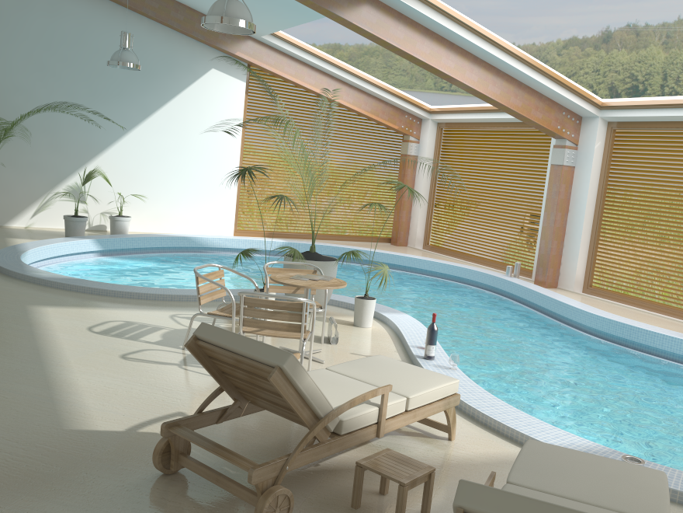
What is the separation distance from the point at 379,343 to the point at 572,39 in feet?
50.3

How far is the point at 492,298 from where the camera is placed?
39.6ft

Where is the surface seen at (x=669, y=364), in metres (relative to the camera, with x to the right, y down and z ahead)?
(4.13, 1.36, 8.53)

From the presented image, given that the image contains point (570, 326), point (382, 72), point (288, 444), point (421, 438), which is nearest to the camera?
point (288, 444)

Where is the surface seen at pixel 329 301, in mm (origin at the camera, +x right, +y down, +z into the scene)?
(-152, 572, 8824)

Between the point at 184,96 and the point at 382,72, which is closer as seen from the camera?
the point at 184,96

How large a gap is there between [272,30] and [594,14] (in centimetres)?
1038

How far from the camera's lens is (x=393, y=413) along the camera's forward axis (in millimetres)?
4072

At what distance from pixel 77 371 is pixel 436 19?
23.1ft

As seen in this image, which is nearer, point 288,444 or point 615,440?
point 288,444

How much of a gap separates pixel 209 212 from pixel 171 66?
3017 millimetres

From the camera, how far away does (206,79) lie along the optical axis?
1412 centimetres

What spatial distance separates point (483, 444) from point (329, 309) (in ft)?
13.3

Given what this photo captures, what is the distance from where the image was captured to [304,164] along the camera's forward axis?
7807 mm

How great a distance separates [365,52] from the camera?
2143 cm

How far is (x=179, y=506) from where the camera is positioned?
3489 millimetres

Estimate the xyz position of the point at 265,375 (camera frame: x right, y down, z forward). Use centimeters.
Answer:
(-38, 59, 345)

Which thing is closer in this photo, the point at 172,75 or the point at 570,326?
the point at 570,326

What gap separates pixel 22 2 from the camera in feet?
40.7

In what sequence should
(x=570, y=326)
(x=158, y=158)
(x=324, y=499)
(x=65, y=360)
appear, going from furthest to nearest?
(x=158, y=158), (x=570, y=326), (x=65, y=360), (x=324, y=499)

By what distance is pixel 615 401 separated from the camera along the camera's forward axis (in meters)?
6.80

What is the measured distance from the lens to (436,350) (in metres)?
6.77

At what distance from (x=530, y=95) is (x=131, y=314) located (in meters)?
7.44
